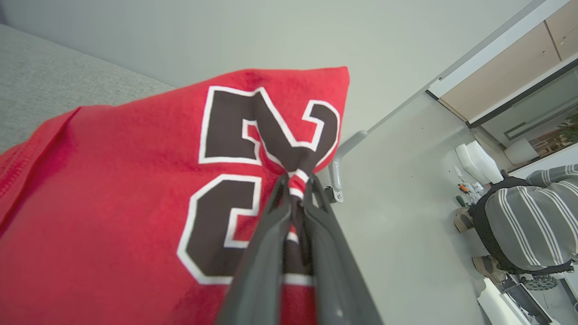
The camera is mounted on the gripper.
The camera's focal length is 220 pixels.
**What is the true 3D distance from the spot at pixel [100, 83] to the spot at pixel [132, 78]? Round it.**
0.04 m.

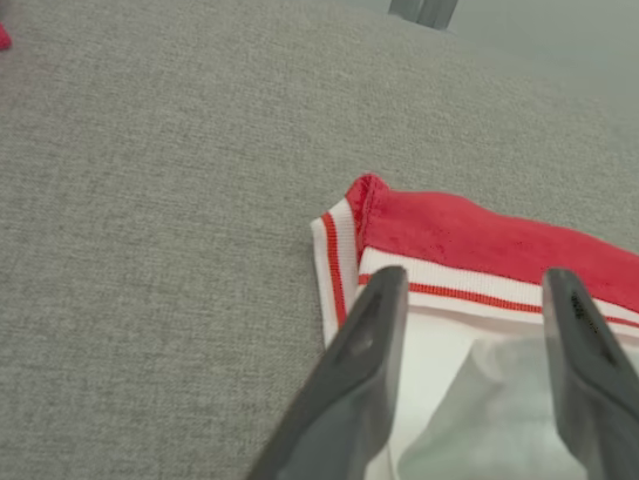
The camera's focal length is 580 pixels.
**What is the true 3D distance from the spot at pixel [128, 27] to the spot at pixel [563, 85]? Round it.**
0.26 m.

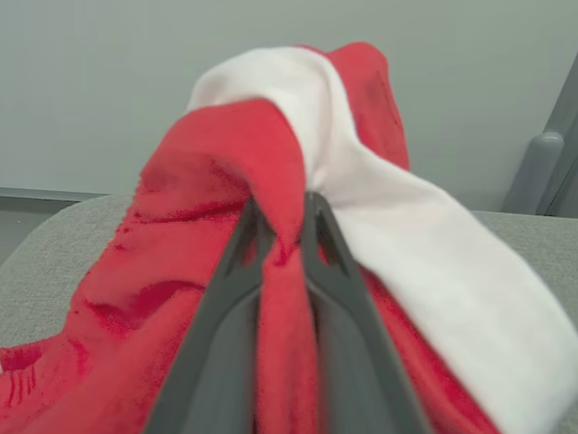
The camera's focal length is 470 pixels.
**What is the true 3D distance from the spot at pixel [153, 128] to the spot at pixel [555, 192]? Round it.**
0.55 m.

